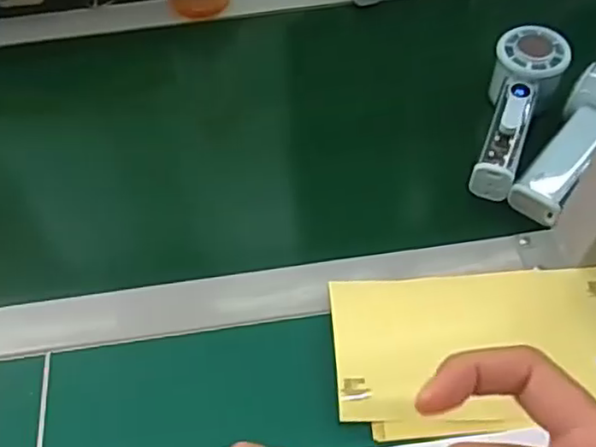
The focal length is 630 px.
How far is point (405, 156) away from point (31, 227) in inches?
25.76

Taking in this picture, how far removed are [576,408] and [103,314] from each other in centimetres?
40.2

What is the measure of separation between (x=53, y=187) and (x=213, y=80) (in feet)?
1.11

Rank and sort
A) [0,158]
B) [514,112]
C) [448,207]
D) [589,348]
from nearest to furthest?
[589,348] < [514,112] < [448,207] < [0,158]

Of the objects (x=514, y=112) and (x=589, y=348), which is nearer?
(x=589, y=348)

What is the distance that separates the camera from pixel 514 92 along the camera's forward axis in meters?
0.52

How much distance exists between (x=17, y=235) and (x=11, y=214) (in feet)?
0.14

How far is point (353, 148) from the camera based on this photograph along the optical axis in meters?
1.02

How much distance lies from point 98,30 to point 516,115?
487mm

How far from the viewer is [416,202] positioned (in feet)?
3.16

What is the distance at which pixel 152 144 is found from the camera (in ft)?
3.66

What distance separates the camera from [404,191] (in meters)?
0.97

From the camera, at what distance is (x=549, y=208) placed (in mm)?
481

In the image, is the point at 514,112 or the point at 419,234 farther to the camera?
the point at 419,234

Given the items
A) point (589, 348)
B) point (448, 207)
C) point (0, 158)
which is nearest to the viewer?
point (589, 348)

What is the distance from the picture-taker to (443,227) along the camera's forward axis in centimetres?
93.6

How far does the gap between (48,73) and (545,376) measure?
0.99 metres

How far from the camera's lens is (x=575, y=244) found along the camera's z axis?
0.46 metres

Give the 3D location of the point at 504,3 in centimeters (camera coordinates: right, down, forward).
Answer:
(25.1, -26.9, 76.6)

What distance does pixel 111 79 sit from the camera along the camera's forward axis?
106.0cm

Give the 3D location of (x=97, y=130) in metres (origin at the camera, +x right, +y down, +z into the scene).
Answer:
(-0.354, -0.165, 1.088)

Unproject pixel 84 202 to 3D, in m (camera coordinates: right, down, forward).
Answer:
(-0.383, -0.038, 1.116)

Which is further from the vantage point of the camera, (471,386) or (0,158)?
(0,158)
